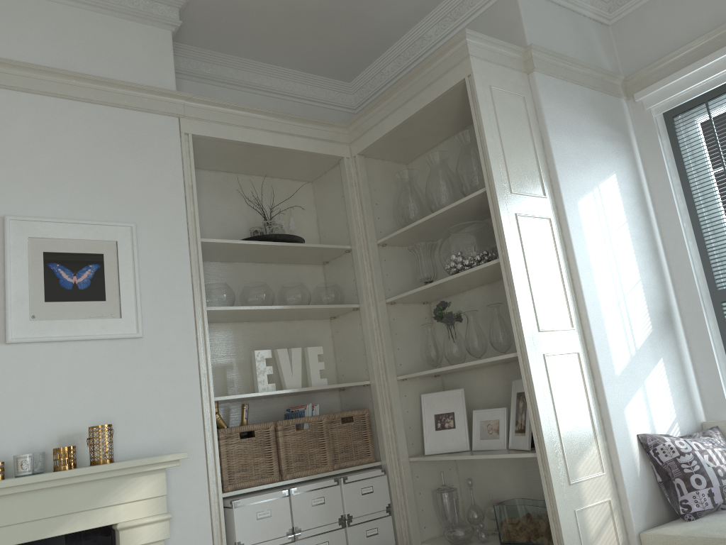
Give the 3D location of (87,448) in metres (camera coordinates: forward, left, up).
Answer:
(2.39, 1.05, -0.67)

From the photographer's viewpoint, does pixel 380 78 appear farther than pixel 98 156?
Yes

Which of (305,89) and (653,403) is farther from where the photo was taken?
(305,89)

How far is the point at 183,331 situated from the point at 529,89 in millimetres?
1960

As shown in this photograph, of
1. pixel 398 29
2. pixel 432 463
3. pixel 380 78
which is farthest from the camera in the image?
pixel 380 78

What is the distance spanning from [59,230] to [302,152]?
51.9 inches

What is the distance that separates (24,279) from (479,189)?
1.97 meters

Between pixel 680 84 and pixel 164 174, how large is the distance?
2615 mm

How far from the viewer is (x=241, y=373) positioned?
3235mm

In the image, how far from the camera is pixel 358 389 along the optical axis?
340 cm

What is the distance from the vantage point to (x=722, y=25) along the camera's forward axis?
3038 millimetres

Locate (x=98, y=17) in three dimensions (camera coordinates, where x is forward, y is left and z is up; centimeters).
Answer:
(287, 121, 116)

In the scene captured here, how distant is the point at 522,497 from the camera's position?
118 inches

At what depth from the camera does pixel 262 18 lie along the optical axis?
335 cm

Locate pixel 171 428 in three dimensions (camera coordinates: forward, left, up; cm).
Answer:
(259, 79, -64)

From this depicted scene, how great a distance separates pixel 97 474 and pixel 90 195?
3.74ft

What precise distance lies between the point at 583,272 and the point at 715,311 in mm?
790

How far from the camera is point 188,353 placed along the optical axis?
271 centimetres

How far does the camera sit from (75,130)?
8.78 ft

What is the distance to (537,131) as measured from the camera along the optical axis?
296 cm

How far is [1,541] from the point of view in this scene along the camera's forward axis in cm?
203

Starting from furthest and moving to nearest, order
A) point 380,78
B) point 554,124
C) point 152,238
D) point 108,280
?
point 380,78 > point 554,124 > point 152,238 > point 108,280
